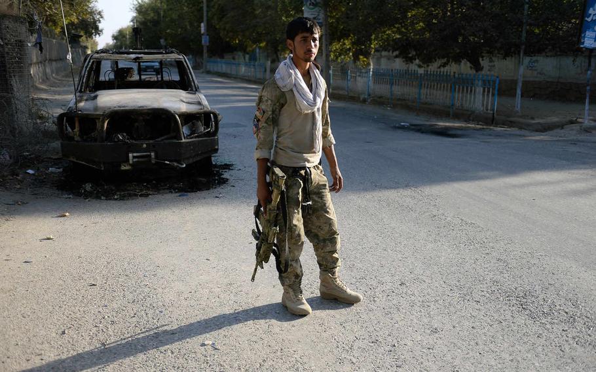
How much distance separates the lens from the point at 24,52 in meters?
9.50

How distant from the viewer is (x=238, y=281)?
421cm

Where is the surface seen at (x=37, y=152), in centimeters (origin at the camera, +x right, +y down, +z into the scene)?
(-398, -51, 877)

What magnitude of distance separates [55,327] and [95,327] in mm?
244

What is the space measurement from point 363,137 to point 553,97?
1199cm

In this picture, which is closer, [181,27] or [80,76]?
[80,76]

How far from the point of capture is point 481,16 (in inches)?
610

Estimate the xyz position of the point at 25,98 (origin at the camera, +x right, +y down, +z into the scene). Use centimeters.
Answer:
(-431, -138, 906)

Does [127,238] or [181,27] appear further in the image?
[181,27]

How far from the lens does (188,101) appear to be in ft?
24.5

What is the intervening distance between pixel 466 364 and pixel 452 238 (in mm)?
2285

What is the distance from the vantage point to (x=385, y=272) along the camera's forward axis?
439 centimetres

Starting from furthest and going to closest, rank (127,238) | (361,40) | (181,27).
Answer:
(181,27), (361,40), (127,238)

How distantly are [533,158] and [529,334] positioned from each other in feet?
21.6

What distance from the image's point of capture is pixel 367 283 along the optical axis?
4164mm

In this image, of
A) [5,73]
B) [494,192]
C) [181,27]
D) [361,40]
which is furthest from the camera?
[181,27]

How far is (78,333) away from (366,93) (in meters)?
20.3

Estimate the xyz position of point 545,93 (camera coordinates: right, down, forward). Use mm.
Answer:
(9083, -3405, 21078)

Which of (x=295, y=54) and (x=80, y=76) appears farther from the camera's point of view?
(x=80, y=76)

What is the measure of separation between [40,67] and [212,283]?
1055 inches

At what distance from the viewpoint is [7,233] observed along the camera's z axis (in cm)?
540

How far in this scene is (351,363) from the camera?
10.0ft

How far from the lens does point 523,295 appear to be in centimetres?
396
